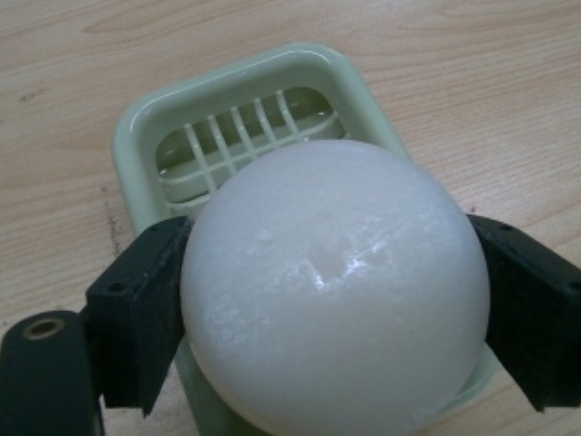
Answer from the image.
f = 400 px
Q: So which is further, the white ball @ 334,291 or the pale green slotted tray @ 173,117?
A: The pale green slotted tray
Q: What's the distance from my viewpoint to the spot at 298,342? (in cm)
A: 6.6 cm
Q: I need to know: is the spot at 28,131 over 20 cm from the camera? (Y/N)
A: N
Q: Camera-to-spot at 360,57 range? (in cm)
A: 17.1 cm
